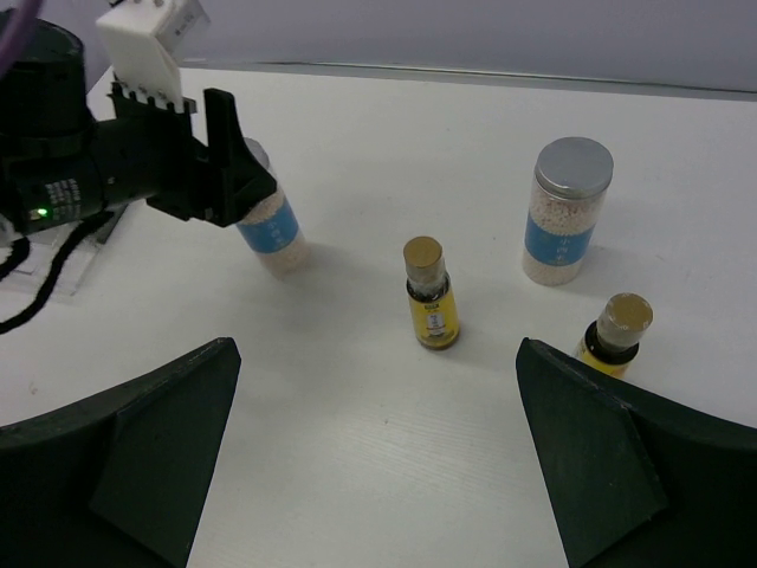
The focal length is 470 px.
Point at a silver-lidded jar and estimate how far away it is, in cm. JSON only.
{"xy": [574, 166], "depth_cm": 36.1}
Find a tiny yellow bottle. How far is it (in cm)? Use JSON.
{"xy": [429, 286], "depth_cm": 36.3}
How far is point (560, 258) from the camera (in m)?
0.430
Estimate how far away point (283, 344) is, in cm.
49.9
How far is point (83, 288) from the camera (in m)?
0.597
